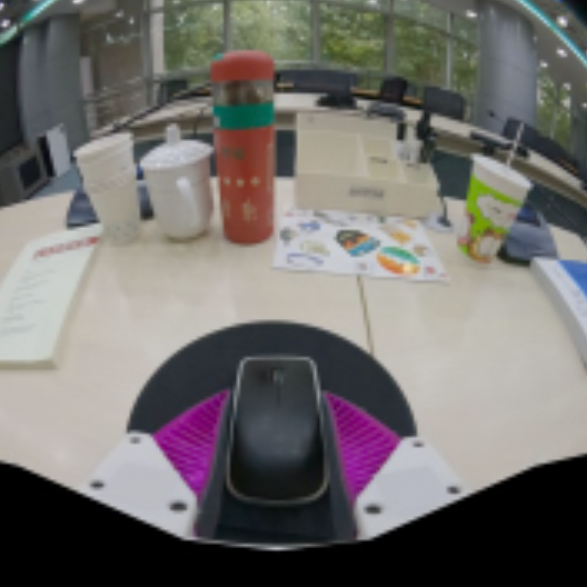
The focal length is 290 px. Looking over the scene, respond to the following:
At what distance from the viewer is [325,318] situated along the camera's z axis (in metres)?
0.270

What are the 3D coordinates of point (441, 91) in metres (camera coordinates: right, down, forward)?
(1.537, -2.002, 2.098)

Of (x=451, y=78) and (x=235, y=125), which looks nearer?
(x=235, y=125)

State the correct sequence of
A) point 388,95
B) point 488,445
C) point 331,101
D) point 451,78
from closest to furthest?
point 488,445
point 331,101
point 388,95
point 451,78

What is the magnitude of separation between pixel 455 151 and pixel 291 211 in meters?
1.413

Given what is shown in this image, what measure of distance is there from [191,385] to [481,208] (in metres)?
0.362

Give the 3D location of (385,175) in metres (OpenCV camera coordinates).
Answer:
(0.141, -0.178, 0.402)

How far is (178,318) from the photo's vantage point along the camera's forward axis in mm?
261

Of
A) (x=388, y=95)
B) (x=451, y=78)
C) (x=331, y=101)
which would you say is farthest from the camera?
(x=451, y=78)

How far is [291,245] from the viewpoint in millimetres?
352

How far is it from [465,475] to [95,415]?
293 mm

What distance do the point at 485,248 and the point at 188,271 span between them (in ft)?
1.206

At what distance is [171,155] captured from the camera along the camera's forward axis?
279mm

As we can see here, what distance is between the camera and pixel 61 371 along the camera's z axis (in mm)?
200

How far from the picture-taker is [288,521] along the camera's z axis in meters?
0.137

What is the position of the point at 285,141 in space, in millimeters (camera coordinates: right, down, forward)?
(-39, -884, 1544)

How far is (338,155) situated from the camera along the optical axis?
0.412m

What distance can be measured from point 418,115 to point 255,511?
2.045 m

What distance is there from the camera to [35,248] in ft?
1.059

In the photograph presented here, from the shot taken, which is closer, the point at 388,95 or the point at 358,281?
the point at 358,281

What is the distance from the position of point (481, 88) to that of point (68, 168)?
598.9 cm

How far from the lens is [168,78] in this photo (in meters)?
3.578
